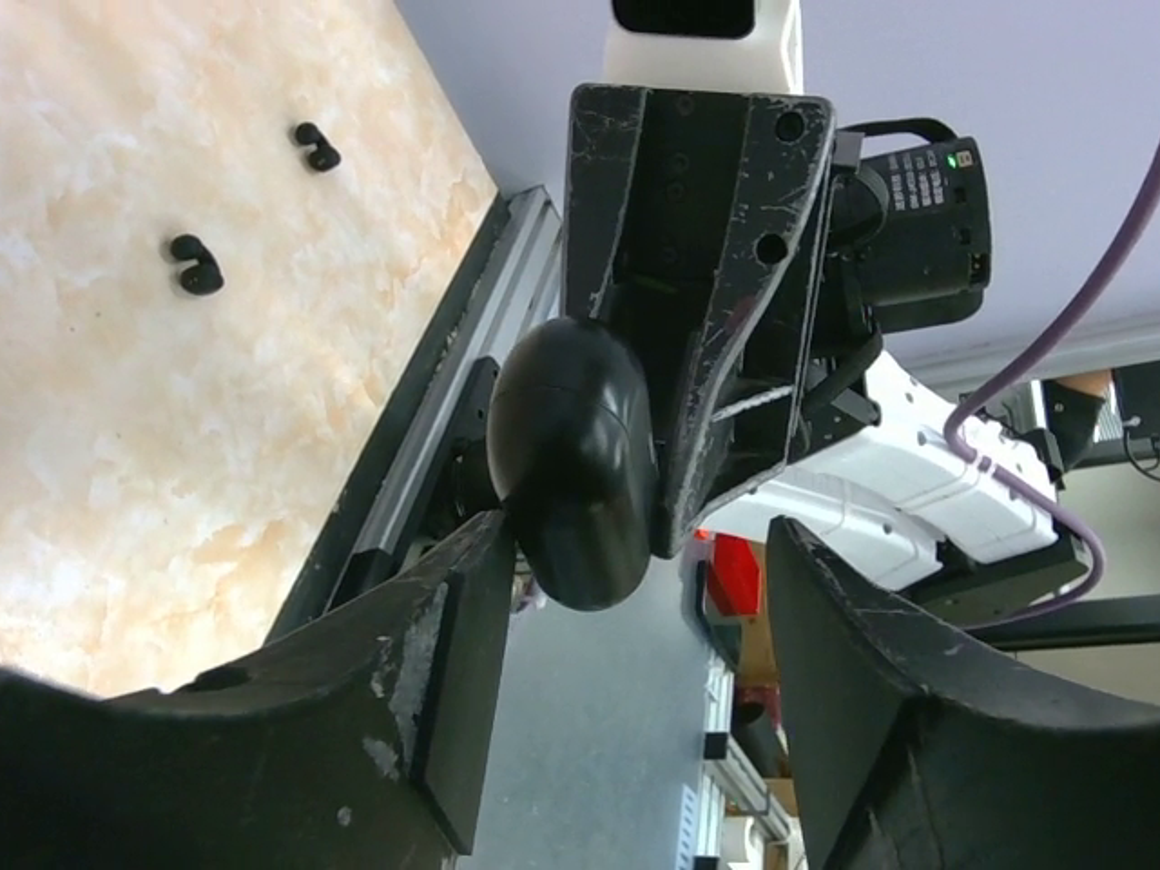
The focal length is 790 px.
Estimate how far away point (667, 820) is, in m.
0.712
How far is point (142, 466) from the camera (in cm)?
31.3
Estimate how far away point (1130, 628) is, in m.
4.004
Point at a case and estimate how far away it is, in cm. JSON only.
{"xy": [573, 464], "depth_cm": 13.3}
